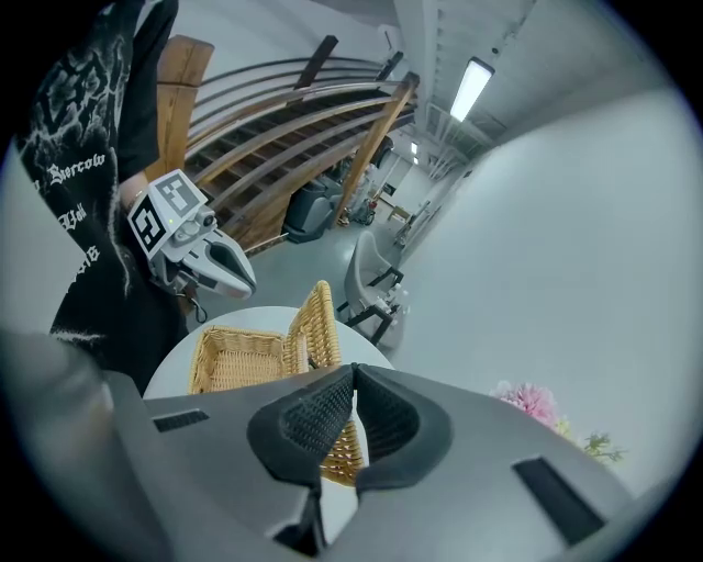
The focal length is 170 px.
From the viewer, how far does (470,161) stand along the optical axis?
2700 mm

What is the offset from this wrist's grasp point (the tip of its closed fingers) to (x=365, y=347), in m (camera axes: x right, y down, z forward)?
(0.036, 0.114, 0.304)

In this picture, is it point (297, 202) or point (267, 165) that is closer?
point (267, 165)

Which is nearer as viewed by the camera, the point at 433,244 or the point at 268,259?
the point at 268,259

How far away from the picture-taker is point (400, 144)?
3590 mm

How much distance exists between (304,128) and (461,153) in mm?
3651

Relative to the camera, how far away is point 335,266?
2114 mm

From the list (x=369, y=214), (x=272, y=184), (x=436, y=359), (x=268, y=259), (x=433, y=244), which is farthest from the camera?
(x=369, y=214)

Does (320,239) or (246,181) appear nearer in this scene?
(246,181)

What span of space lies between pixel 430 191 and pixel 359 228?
2.369 meters

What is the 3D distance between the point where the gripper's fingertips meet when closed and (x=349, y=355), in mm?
298

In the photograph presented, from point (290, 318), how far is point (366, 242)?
25.03 inches

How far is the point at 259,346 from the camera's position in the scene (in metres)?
0.226

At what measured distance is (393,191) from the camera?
166.36 inches

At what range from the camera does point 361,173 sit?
217.2 centimetres

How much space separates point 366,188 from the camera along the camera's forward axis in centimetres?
291.8

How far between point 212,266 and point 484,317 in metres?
0.792

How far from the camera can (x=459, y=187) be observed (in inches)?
93.51

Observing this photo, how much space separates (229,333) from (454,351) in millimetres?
719

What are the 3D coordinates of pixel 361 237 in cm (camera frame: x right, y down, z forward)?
(4.0, -22.3, 82.4)

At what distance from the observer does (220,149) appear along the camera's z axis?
1.120m

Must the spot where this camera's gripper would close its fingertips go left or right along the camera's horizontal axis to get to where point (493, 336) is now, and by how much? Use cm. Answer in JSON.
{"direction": "right", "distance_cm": 47.8}

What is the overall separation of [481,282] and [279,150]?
186.7 centimetres

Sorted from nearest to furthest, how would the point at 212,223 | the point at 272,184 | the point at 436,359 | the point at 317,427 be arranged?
the point at 317,427 → the point at 212,223 → the point at 436,359 → the point at 272,184

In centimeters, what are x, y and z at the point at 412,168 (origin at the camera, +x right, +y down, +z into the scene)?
(156.2, -303.4, 383.6)

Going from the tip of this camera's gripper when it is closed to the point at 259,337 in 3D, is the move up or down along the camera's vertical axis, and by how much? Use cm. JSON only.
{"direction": "down", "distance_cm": 2.6}

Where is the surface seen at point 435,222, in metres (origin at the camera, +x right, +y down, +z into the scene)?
(1.377, -1.010, 2.577)
